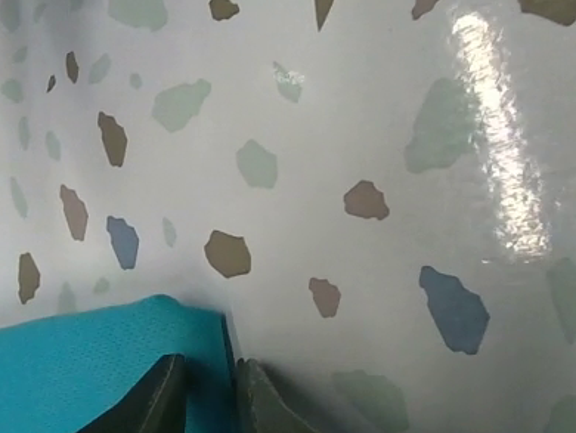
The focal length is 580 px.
The point at 257,206 has a depth from the camera of 14.8 cm.
Between the point at 532,117 and the point at 95,331, the one closer to the camera is the point at 532,117.
Seen from the camera, the point at 126,283 lies at a depth of 17.6 cm.
Along the viewing axis, the point at 31,183 lies beyond the point at 529,225 by 9.1 cm.
The point at 330,283 is at a depth of 13.6 cm.
